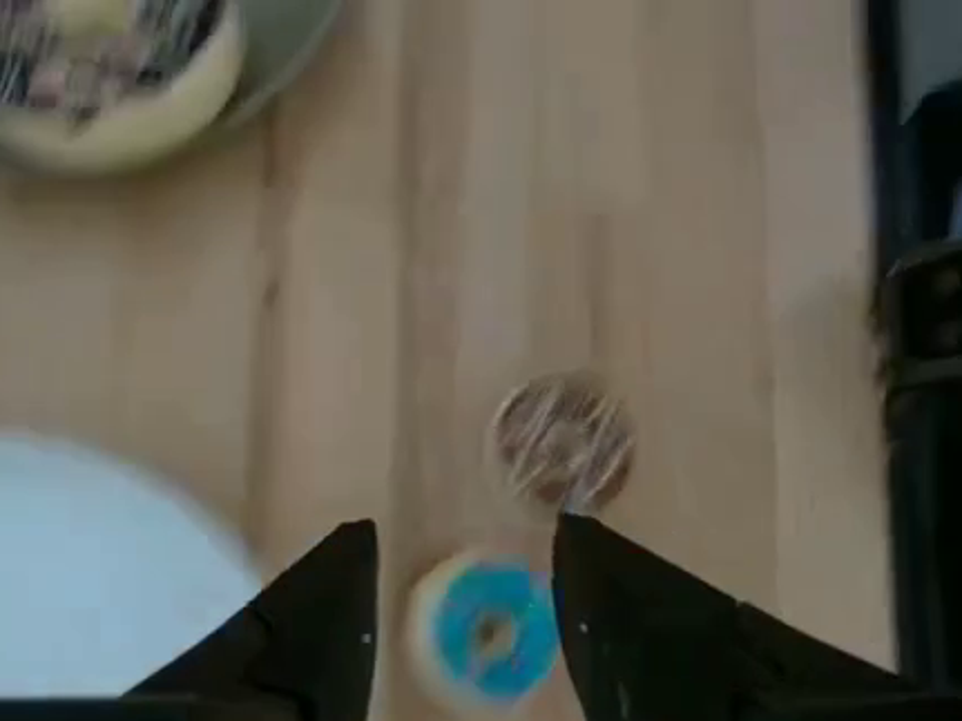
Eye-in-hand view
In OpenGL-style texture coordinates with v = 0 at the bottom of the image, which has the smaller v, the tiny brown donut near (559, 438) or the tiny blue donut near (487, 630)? The tiny blue donut.
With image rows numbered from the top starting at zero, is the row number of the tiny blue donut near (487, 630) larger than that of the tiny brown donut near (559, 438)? Yes.
